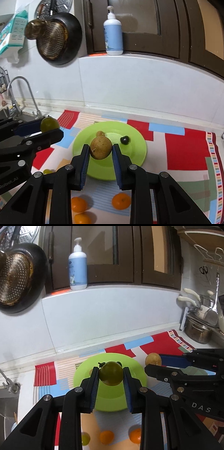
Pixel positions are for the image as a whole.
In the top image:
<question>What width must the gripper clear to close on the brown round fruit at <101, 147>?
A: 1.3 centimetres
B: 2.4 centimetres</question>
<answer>B</answer>
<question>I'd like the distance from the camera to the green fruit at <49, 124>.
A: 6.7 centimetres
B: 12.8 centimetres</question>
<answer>B</answer>
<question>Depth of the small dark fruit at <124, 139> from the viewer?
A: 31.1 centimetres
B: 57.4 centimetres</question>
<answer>A</answer>
